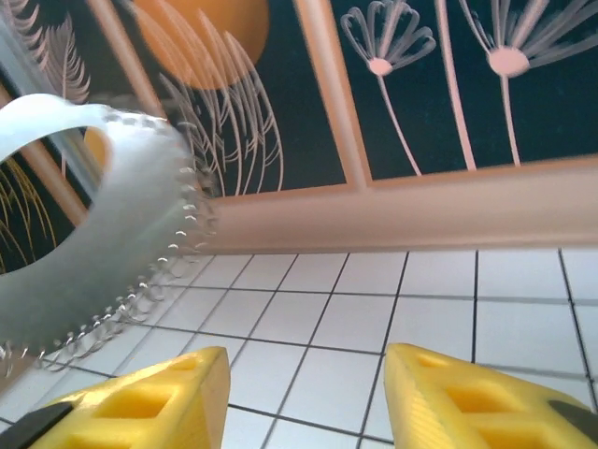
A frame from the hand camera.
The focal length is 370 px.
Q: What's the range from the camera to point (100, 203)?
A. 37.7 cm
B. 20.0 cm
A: B. 20.0 cm
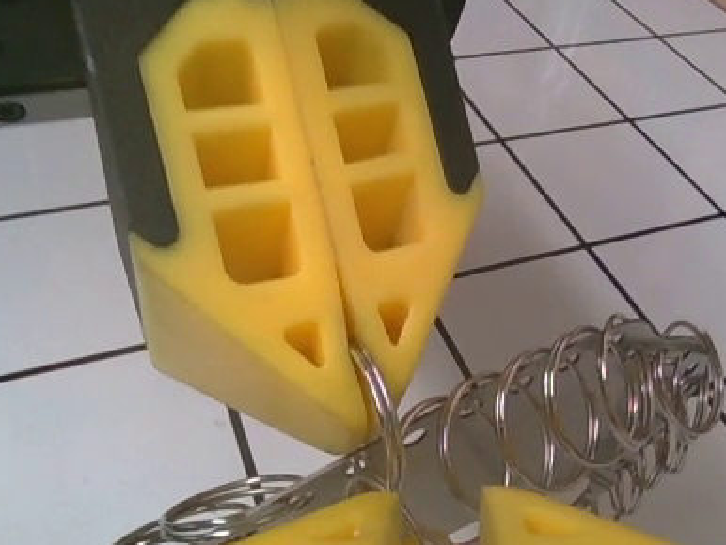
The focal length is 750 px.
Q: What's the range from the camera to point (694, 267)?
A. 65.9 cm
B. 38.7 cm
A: B. 38.7 cm
